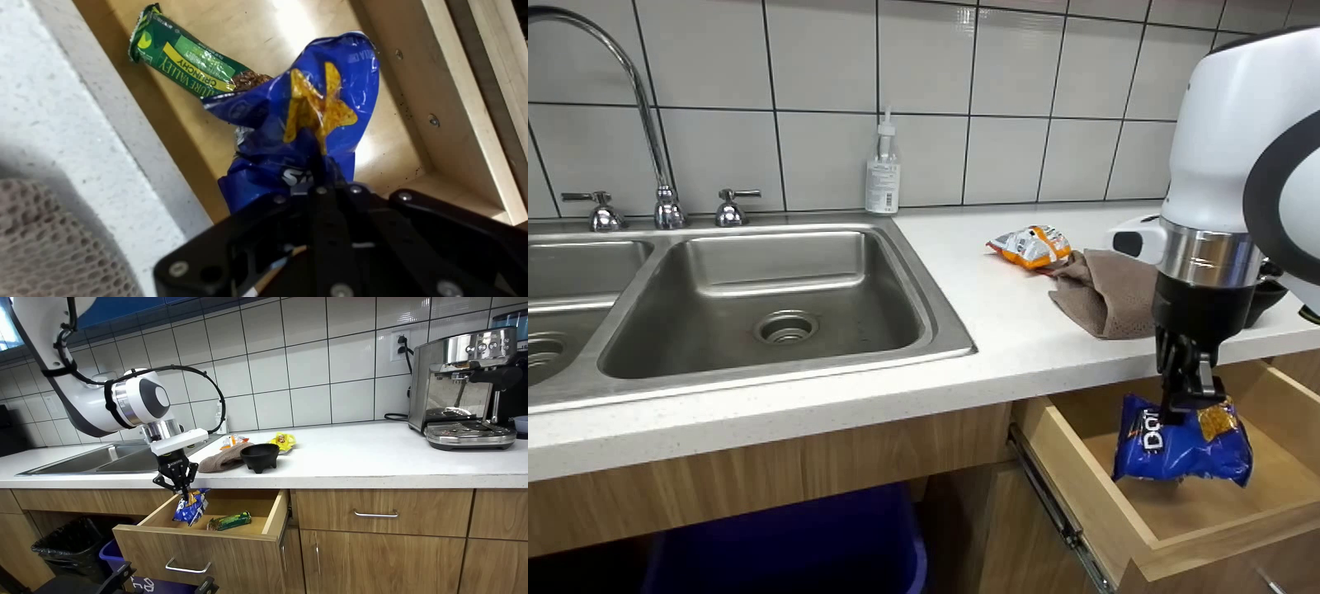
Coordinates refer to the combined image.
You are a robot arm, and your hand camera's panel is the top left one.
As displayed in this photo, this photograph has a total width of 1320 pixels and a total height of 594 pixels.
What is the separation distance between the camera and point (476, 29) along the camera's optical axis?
0.170 meters

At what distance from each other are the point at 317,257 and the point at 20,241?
0.370 ft

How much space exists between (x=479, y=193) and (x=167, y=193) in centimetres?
22.3

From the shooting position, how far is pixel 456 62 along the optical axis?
190 millimetres

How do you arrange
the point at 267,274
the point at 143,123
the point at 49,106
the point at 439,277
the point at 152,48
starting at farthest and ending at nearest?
the point at 152,48, the point at 143,123, the point at 49,106, the point at 267,274, the point at 439,277

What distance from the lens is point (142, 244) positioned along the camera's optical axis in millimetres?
155

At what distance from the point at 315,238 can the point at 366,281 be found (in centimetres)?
1.8

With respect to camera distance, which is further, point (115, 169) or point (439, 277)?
point (115, 169)

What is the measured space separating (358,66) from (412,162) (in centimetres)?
16.9

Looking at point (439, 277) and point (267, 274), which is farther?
point (267, 274)

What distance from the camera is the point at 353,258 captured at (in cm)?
8.3

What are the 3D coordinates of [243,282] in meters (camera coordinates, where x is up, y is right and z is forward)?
(-0.045, -0.008, 0.102)

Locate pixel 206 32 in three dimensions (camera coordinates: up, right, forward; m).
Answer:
(0.106, -0.055, 0.276)

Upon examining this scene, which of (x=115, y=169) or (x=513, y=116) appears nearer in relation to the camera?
(x=115, y=169)

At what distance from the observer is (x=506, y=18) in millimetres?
165

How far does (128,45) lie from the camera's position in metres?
0.279

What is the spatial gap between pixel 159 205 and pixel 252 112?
0.214 ft

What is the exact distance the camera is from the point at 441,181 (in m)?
0.269

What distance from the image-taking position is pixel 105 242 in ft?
0.497

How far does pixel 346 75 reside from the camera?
157 millimetres

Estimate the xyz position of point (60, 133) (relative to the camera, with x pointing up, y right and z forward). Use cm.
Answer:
(0.7, -9.5, 14.0)

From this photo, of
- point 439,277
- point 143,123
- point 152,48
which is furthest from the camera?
point 152,48

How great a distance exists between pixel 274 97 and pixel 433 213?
0.082 m
